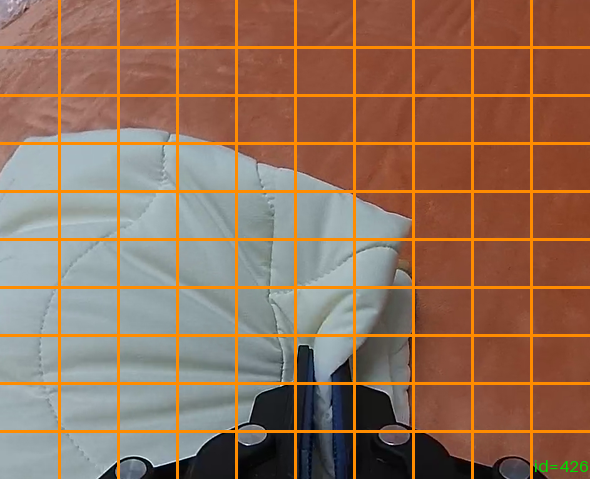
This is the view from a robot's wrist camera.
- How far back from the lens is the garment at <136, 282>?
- ~4.9 inches
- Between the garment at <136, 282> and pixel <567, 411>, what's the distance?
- ~7.1 inches
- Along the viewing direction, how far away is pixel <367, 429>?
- ~3.1 inches
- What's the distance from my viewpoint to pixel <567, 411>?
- ~4.9 inches
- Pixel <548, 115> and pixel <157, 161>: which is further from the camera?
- pixel <548, 115>
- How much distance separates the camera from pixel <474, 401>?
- ~5.5 inches
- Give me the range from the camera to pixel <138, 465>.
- ~2.5 inches
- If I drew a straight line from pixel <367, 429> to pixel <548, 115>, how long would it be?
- ~9.6 inches
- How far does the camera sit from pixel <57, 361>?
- ~4.6 inches
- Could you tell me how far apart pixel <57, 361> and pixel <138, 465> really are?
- ~3.0 inches
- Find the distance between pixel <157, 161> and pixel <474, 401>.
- ~6.4 inches
